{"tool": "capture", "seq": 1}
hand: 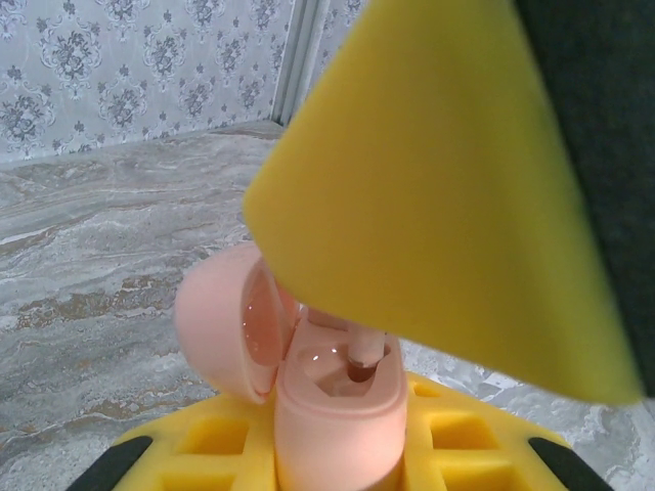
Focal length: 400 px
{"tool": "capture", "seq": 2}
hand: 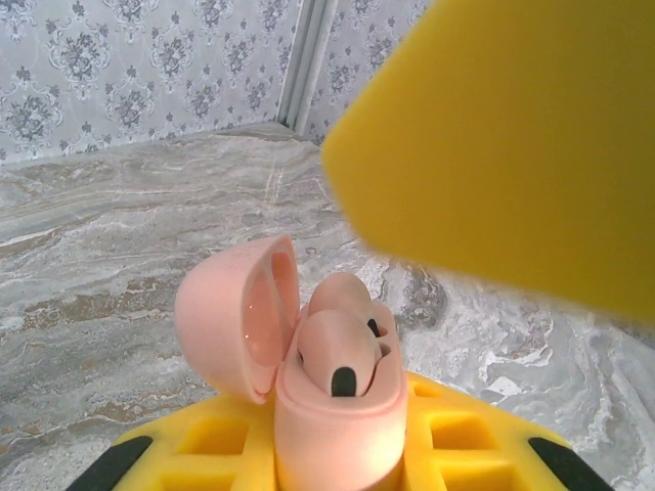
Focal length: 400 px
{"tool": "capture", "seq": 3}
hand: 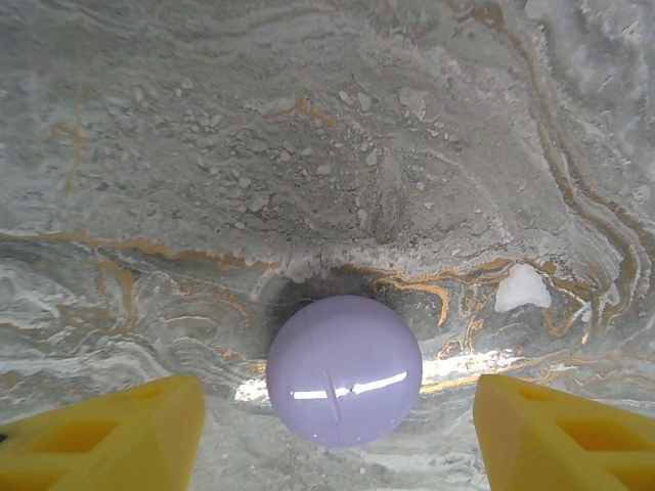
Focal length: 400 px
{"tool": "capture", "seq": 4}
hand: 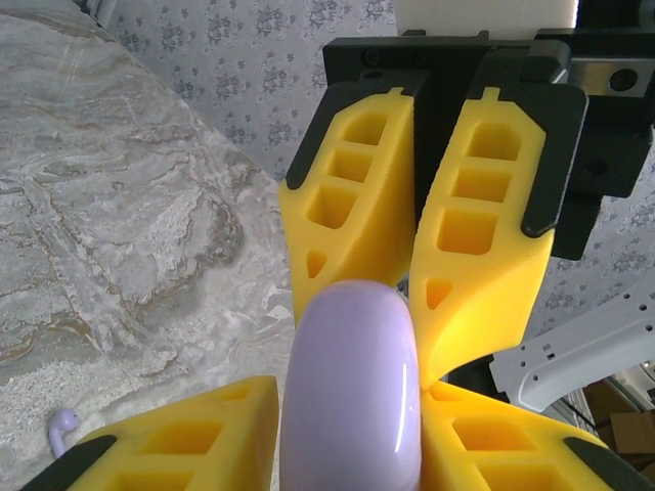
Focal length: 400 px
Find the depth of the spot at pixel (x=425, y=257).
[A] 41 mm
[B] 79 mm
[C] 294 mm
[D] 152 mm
B
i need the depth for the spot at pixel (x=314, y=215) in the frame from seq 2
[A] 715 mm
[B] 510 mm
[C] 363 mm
B
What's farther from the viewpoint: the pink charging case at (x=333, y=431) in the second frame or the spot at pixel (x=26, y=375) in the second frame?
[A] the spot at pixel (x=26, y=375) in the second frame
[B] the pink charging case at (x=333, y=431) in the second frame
A
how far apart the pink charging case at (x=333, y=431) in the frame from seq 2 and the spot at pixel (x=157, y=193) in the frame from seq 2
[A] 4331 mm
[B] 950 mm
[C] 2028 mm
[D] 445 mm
D
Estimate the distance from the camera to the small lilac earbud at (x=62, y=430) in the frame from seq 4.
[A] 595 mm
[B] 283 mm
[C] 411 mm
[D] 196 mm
B
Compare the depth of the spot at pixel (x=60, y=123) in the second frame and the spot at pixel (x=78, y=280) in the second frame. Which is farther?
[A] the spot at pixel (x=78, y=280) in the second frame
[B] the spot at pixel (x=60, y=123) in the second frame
B
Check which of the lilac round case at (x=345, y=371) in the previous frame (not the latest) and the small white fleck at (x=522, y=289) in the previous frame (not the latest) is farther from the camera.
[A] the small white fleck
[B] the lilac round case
A
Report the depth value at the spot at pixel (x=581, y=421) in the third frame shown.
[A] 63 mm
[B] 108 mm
A
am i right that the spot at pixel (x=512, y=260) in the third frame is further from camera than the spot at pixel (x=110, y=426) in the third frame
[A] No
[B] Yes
B
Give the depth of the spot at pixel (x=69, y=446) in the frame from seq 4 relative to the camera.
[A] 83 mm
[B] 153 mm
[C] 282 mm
C
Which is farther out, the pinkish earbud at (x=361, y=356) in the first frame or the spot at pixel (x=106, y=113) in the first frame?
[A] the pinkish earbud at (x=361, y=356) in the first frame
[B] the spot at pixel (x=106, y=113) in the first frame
B
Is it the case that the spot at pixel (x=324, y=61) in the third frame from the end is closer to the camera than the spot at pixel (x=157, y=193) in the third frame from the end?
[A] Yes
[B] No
B
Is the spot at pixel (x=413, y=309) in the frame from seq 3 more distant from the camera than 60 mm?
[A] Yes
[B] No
A
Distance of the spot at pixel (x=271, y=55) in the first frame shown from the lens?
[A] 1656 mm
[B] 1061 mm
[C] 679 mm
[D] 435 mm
C
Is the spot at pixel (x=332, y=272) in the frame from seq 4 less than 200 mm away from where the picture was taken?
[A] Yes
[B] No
A
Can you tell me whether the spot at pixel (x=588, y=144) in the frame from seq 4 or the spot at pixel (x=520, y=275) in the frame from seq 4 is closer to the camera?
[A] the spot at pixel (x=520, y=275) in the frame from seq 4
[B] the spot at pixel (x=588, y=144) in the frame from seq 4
A
